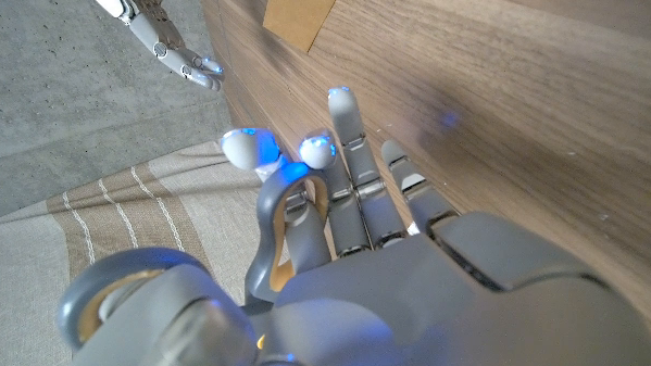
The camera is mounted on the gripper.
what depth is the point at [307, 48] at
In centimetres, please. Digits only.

31.6

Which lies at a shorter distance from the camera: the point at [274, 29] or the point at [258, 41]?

point at [274, 29]

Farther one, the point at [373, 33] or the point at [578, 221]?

point at [373, 33]

